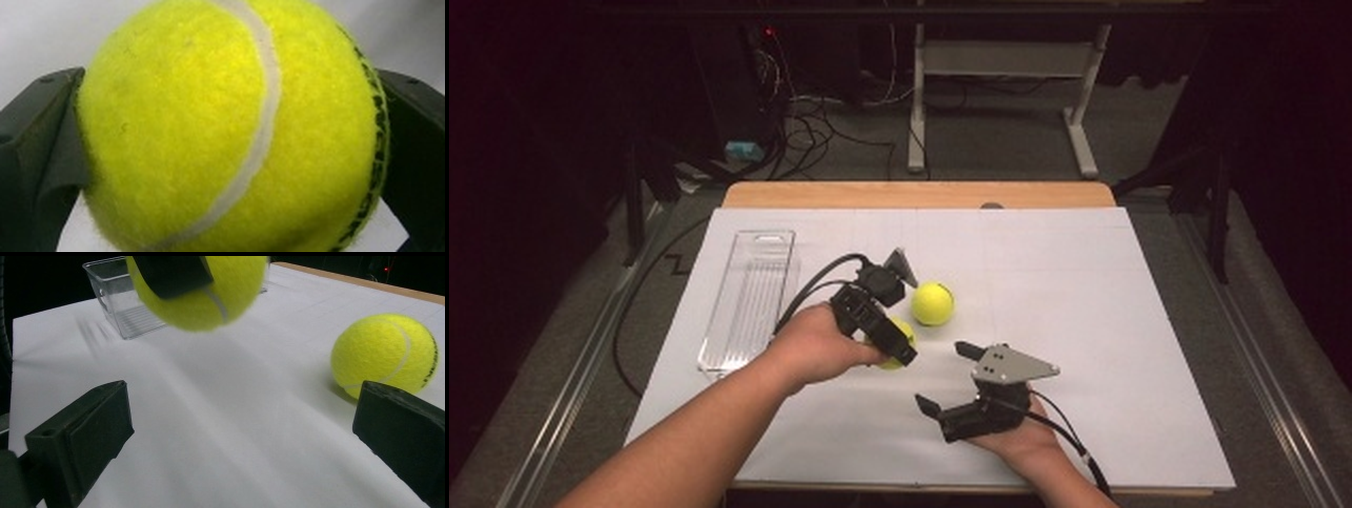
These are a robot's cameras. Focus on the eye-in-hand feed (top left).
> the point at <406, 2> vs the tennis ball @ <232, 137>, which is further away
The point at <406, 2>.
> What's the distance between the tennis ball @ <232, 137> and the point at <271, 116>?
0.8 cm.
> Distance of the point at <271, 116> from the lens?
7.1 cm.
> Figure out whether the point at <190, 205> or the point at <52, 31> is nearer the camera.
The point at <190, 205>.
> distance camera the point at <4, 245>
7.6 cm.
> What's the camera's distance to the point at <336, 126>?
7.3 cm.
